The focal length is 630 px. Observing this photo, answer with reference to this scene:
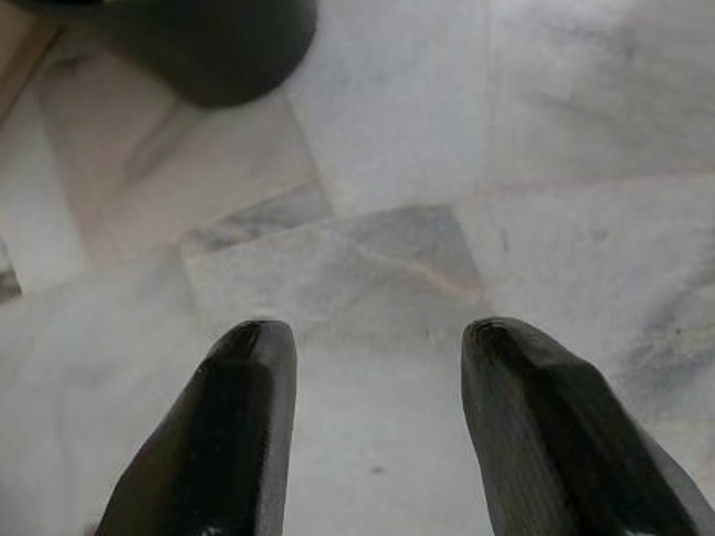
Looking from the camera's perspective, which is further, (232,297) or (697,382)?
(232,297)

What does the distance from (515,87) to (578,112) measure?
0.231 ft

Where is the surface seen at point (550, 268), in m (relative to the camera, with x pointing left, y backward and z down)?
(-0.198, -0.648, 0.001)

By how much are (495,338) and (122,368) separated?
73.7cm

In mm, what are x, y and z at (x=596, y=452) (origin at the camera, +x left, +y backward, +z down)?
(-24, -62, 18)

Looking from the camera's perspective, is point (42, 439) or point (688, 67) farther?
point (42, 439)

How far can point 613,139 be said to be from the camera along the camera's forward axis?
655 mm

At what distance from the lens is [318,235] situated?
70.7 centimetres

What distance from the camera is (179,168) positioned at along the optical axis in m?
0.766

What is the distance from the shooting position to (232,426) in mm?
65

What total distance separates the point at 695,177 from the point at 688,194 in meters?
0.018

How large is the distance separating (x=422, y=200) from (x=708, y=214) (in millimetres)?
283

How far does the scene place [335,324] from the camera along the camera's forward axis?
0.688 meters

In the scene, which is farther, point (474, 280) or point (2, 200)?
point (2, 200)

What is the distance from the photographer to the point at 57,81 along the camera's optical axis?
0.829 meters

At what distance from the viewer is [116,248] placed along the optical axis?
77.3cm

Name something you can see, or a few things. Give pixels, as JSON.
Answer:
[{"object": "bin", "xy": [190, 8]}]

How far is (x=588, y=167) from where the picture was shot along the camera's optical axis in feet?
2.150
